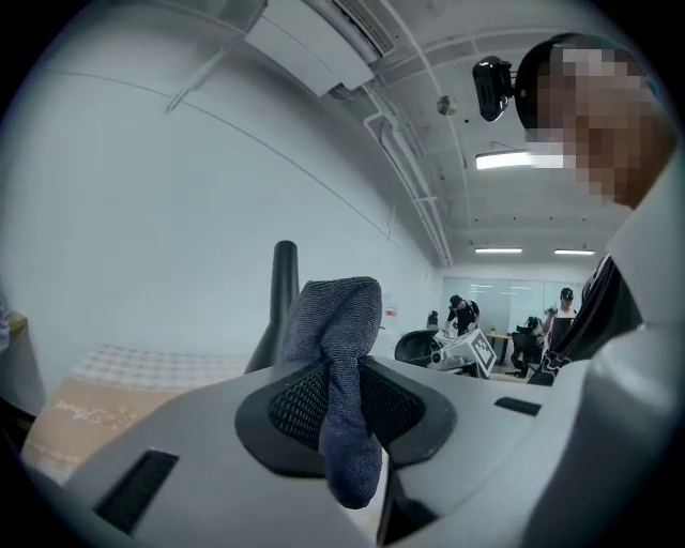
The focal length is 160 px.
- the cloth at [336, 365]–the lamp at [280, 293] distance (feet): 0.5
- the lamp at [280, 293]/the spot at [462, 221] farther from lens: spot at [462, 221]
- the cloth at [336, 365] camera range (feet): 0.3
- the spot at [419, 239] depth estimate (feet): 11.3
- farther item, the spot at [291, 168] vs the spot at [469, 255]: spot at [469, 255]
